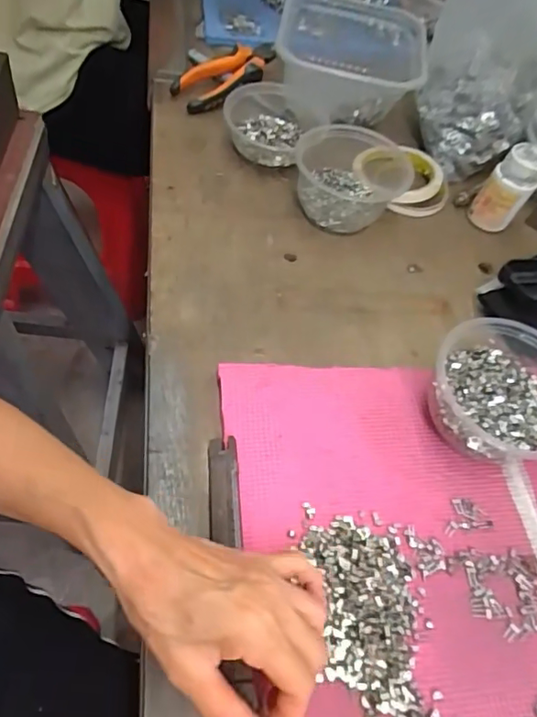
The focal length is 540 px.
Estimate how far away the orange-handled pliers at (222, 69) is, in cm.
64.7
